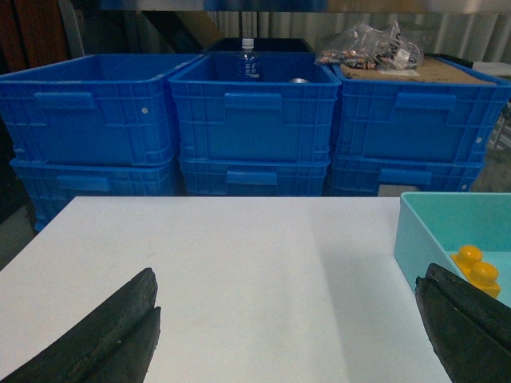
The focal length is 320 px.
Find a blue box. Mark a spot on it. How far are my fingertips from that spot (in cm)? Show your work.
Where the fingertips would meet: at (291, 272), depth ≈ 10.0 cm
Blue box: at (272, 120), depth ≈ 61.1 cm
Ahead = object depth - fingertip depth = 61.1 - 10.0 = 51.1 cm
Right of the fingertips ≈ 0.9 cm
Down from the fingertips ≈ -17.4 cm
Distance = √(ahead² + right² + down²) = √(51.1² + 0.9² + (-17.4)²) = 54.0 cm
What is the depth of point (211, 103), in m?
0.597
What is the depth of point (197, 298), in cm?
41.5
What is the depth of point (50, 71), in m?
0.695
